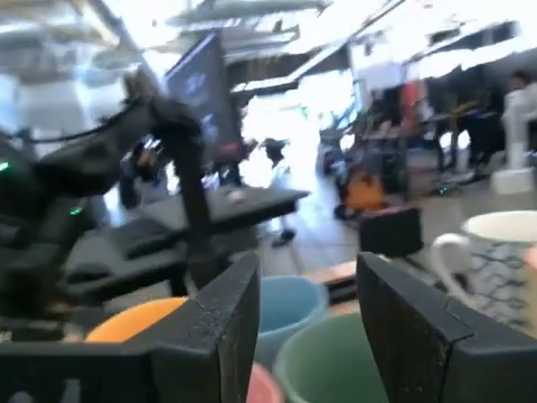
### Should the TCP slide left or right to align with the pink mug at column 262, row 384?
Left

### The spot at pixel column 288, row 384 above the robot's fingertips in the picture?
No

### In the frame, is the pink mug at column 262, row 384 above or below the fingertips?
Below

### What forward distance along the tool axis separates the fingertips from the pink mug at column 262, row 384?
Around 45 millimeters

